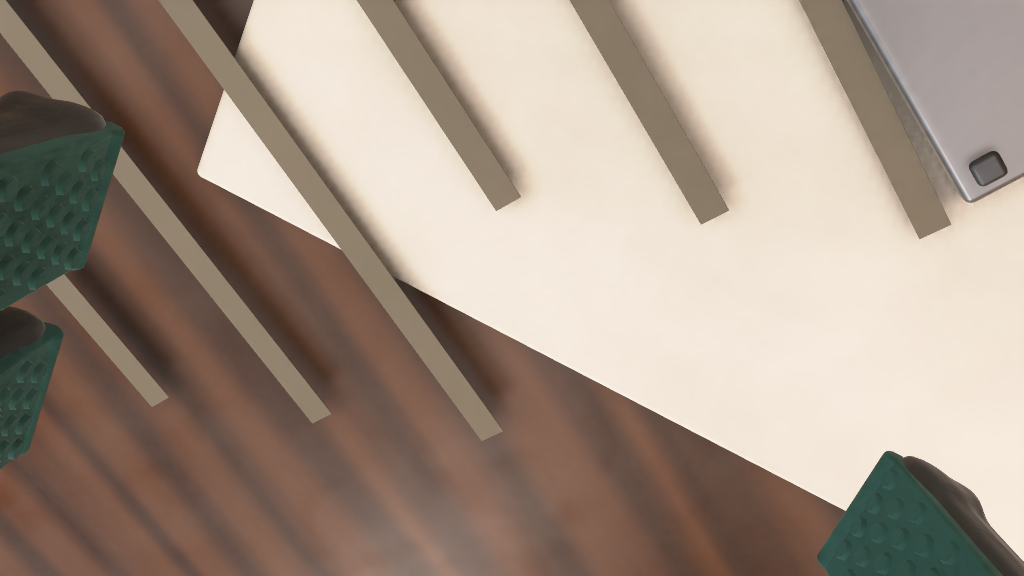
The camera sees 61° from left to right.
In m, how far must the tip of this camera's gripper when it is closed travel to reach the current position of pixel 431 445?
0.159

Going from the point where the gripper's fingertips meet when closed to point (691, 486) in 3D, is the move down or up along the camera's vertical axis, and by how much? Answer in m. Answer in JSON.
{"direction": "down", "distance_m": 0.039}

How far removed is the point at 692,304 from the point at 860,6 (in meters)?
0.087

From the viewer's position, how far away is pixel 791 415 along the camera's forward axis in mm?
253

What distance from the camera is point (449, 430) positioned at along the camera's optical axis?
279 millimetres

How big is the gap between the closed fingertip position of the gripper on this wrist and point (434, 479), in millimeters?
167

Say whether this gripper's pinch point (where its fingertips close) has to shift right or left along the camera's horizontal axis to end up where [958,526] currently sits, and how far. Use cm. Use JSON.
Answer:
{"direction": "right", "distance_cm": 6.3}

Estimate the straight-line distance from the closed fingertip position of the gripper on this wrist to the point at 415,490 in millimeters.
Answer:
172

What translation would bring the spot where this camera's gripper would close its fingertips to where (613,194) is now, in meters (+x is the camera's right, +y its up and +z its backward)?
(0.035, 0.048, -0.107)

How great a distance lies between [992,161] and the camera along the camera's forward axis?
8.04 inches

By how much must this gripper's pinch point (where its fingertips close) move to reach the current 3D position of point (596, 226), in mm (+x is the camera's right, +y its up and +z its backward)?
(31, 40, -111)

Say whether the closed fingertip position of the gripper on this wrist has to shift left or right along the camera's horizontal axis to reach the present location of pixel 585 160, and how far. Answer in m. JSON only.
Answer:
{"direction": "right", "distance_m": 0.027}

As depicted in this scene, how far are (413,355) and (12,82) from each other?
139mm

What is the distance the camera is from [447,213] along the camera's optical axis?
24.3 cm

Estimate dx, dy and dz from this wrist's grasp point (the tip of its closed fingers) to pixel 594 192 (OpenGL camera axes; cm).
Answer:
(3.0, 4.8, -10.7)

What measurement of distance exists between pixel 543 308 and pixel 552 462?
0.056 metres

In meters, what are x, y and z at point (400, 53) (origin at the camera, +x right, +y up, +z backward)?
(-0.028, 0.059, -0.222)

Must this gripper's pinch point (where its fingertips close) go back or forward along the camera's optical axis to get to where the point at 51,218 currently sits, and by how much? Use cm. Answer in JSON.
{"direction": "back", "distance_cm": 2.6}

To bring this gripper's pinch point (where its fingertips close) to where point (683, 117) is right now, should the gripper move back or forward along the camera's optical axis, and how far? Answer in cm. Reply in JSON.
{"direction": "forward", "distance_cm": 9.5}

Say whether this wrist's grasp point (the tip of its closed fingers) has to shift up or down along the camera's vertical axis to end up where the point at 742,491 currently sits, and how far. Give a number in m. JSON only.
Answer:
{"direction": "down", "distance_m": 0.040}
